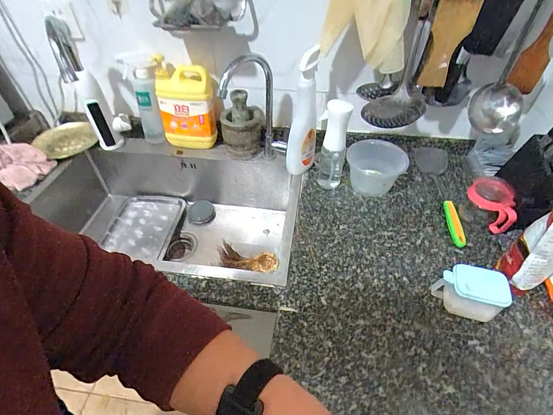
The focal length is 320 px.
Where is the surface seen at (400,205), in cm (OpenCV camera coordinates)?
(30.0, -0.5, 76.7)

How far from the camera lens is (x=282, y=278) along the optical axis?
64.0cm

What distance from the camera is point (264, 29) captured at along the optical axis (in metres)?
0.84

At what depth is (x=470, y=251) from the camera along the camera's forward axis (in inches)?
26.07

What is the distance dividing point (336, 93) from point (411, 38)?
0.25m

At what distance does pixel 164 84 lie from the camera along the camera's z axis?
34.41 inches

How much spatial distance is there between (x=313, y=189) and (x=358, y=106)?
230 millimetres

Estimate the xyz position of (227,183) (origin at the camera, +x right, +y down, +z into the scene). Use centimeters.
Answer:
(-15.5, -7.4, 99.0)

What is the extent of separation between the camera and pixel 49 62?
2.933 ft

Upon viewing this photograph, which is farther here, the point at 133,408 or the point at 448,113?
the point at 133,408

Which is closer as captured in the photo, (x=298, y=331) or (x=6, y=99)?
(x=298, y=331)

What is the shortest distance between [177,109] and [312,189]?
0.43 meters

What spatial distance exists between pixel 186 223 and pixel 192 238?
0.07 meters

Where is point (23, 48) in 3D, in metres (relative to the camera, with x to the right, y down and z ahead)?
(-0.700, -0.441, 0.875)

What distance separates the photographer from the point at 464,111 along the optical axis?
2.401ft

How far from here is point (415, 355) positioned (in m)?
0.52

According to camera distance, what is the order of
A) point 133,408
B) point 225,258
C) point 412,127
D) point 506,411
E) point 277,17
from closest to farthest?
point 506,411, point 277,17, point 412,127, point 225,258, point 133,408

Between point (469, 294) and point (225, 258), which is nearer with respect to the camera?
point (469, 294)

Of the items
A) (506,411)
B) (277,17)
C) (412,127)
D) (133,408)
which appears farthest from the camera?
(133,408)

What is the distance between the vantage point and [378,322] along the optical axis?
56.7cm

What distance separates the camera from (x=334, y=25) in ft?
1.83

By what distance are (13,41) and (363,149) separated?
0.99 metres

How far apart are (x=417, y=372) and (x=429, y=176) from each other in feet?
1.58
